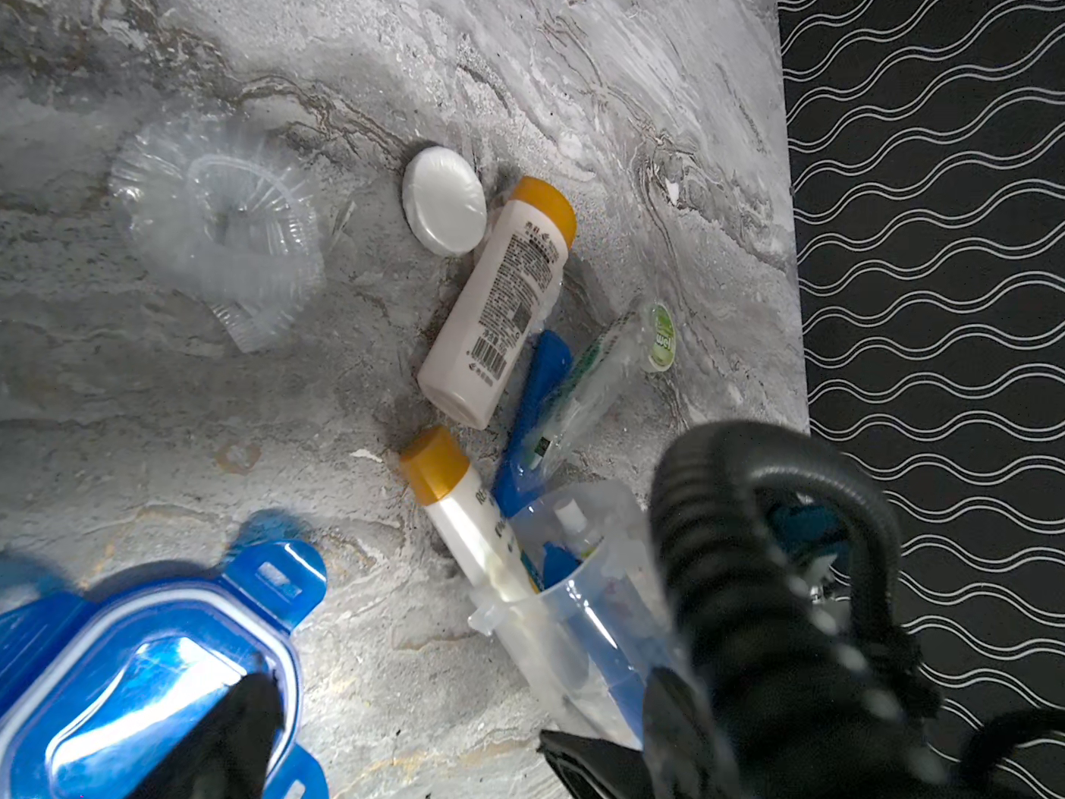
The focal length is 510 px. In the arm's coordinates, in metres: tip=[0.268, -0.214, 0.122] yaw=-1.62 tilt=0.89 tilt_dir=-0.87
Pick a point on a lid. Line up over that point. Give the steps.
Lid: pixel (444, 199)
Spot straight below the gripper: (254, 595)
Offset right in the picture ≈ 0.079 m
Offset up in the picture ≈ 0.154 m
Picture right, in the arm's axes = (cos(yaw), sin(yaw)) = (cos(-1.62), sin(-1.62)) = (-0.049, -0.999)
Picture up, in the arm's axes = (-sin(yaw), cos(yaw)) = (0.999, -0.049)
Move = offset right * picture right + offset up * picture up = 0.079 * (-0.049, -0.999) + 0.154 * (0.999, -0.049) = (0.150, -0.086) m
Target = tip + move = (0.268, -0.214) + (0.150, -0.086) = (0.418, -0.300) m
Length of the move = sqrt(0.150^2 + (-0.086)^2) = 0.173 m
Lined up already (within 0.02 m)? 0.173 >= 0.02, so no
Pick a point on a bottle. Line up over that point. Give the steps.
Bottle: pixel (514, 284)
Spot straight below the gripper: (254, 595)
Offset right in the picture ≈ 0.113 m
Offset up in the picture ≈ 0.122 m
Picture right, in the arm's axes = (cos(yaw), sin(yaw)) = (cos(-1.62), sin(-1.62)) = (-0.049, -0.999)
Picture up, in the arm's axes = (-sin(yaw), cos(yaw)) = (0.999, -0.049)
Move = offset right * picture right + offset up * picture up = 0.113 * (-0.049, -0.999) + 0.122 * (0.999, -0.049) = (0.116, -0.119) m
Target = tip + move = (0.268, -0.214) + (0.116, -0.119) = (0.384, -0.333) m
Length of the move = sqrt(0.116^2 + (-0.119)^2) = 0.166 m
Lined up already (within 0.02 m)? 0.166 >= 0.02, so no
